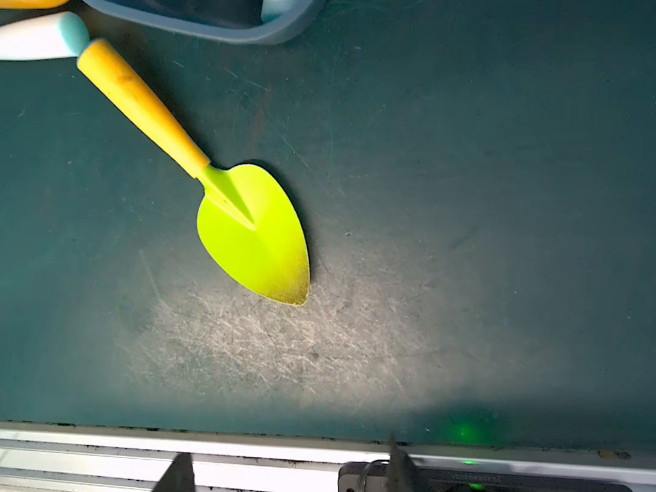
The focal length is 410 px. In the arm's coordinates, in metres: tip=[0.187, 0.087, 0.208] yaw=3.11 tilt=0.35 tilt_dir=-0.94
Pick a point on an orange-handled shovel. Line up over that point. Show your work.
Orange-handled shovel: pixel (253, 235)
Going straight down, the gripper lands at: (354, 274)
Offset right in the image: about -0.073 m
Offset up in the image: about 0.024 m
Image right, in the arm's axes = (cos(yaw), sin(yaw)) = (cos(3.11), sin(3.11)) = (-1.000, 0.032)
Image up, in the arm's axes = (-sin(yaw), cos(yaw)) = (-0.032, -1.000)
Move = offset right * image right + offset up * image up = -0.073 * (-1.000, 0.032) + 0.024 * (-0.032, -1.000) = (0.072, -0.026) m
New position = tip + move = (0.187, 0.087) + (0.072, -0.026) = (0.259, 0.061) m
Length of the move = sqrt(0.072^2 + (-0.026)^2) = 0.077 m
Lined up before the move (within 0.02 m)? 0.077 >= 0.02, so no
